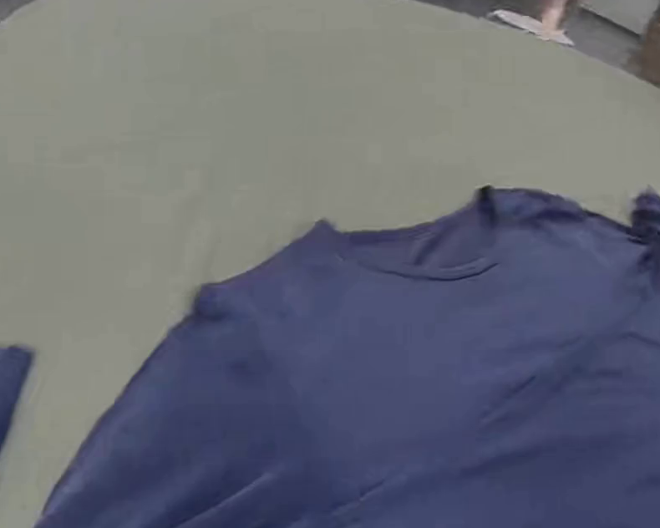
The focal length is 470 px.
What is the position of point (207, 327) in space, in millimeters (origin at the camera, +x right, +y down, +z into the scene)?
(-82, 38, 313)

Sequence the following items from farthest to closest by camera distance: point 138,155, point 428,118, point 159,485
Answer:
point 428,118
point 138,155
point 159,485

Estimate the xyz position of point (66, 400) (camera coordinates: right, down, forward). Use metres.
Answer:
(-0.168, 0.072, 0.266)

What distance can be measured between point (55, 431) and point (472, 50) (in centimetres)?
95.6

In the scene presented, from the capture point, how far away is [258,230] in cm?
39.5

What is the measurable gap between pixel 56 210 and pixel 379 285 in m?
0.293

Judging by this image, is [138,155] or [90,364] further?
[138,155]

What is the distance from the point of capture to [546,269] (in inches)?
16.00

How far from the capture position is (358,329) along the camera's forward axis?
32.5 cm

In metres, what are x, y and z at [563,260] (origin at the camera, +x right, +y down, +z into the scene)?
(0.220, -0.012, 0.423)

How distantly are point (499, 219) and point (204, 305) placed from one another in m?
0.288

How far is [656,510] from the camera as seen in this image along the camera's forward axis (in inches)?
9.63

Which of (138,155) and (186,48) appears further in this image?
(186,48)

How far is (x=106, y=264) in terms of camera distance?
0.351 metres

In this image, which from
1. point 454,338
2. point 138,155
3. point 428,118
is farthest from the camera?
point 428,118

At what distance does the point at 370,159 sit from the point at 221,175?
0.152 metres

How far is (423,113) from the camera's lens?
61.4cm

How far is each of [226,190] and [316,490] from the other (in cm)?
28.2

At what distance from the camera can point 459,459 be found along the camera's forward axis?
0.861ft

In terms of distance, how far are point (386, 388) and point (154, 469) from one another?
0.148m

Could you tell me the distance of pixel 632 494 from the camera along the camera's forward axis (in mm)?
253

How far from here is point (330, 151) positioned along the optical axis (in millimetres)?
501

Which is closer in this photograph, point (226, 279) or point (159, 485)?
point (159, 485)
